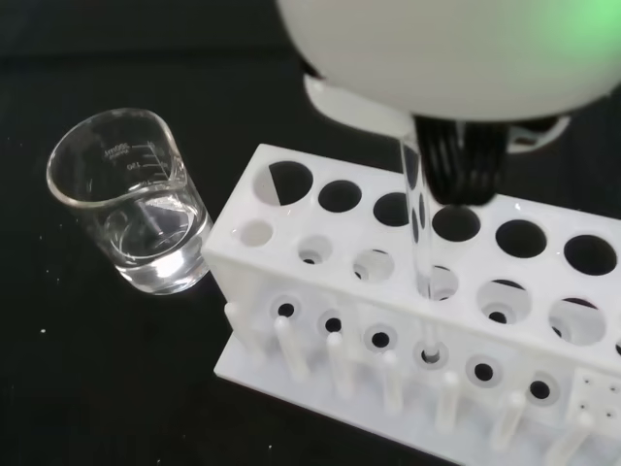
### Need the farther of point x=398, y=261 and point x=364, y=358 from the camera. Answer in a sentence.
Point x=364, y=358 is further.

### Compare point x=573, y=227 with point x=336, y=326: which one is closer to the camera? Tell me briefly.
Going with point x=573, y=227.

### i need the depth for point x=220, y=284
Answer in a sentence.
Its depth is about 31.1 centimeters.

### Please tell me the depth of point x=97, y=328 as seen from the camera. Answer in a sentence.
Its depth is about 37.1 centimeters.

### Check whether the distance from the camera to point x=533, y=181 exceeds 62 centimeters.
No

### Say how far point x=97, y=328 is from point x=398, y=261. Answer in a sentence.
They're about 20.7 centimeters apart.

